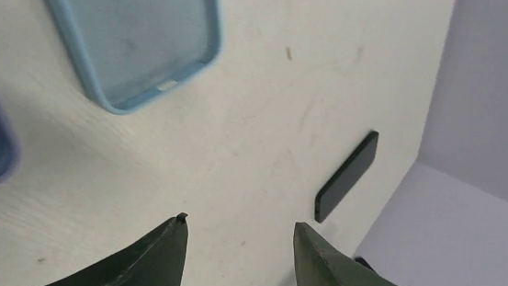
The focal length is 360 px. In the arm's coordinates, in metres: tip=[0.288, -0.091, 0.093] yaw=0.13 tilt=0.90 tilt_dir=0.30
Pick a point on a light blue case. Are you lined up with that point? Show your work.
Light blue case: pixel (137, 21)
Spot straight below the gripper: (119, 149)
Error right in the picture ≈ 0.026 m
Error up in the picture ≈ 0.059 m
Picture right, in the arm's axes = (cos(yaw), sin(yaw)) = (cos(0.13), sin(0.13)) = (0.992, 0.130)
Picture up, in the arm's axes = (-sin(yaw), cos(yaw)) = (-0.130, 0.992)
Move = error right × picture right + error up × picture up = 0.026 × (0.992, 0.130) + 0.059 × (-0.130, 0.992) = (0.018, 0.062) m
New position = tip + move = (0.288, -0.091) + (0.018, 0.062) = (0.306, -0.029) m
Distance to move = √(0.018² + 0.062²) = 0.065 m
Lined up (within 0.02 m)? 0.065 ≥ 0.02, so no
